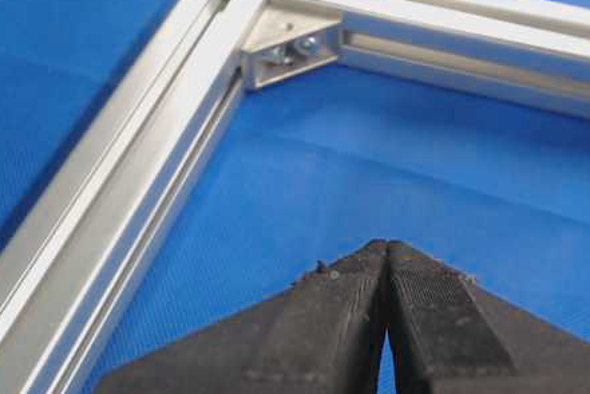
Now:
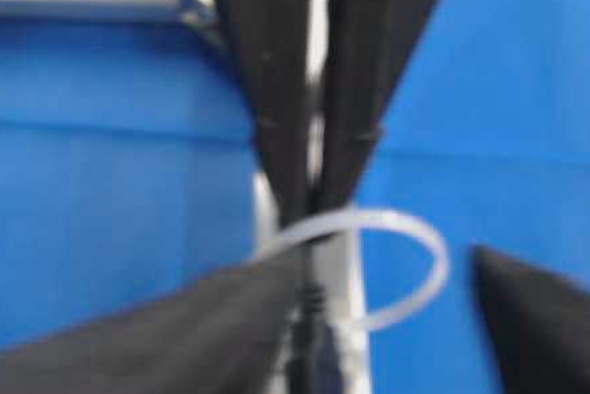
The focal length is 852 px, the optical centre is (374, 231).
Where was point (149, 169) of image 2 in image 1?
out of view
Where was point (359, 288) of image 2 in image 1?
out of view
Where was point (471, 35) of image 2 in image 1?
out of view
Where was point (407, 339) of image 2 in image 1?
out of view
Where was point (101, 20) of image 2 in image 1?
out of view
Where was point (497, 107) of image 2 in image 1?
out of view
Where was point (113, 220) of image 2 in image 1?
out of view
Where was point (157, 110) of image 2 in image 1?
out of view
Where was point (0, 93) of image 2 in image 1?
out of view
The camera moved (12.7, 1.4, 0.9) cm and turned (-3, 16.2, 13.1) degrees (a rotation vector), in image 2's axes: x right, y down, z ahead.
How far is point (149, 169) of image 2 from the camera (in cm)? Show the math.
Same point in image 1: out of view, so can't triangulate
Estimated depth: about 28.6 cm
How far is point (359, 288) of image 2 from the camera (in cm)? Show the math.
Same point in image 1: out of view, so can't triangulate
Estimated depth: about 24.7 cm
